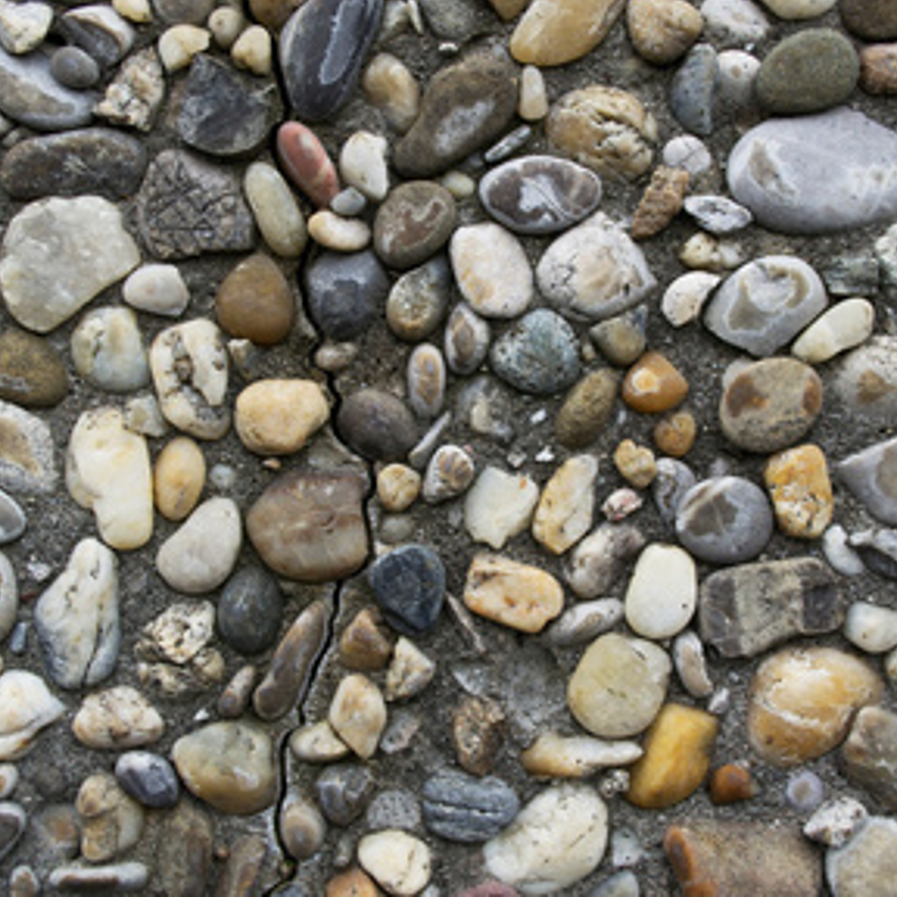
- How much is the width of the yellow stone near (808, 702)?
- about 0.040 m
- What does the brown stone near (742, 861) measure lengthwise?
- about 0.044 m
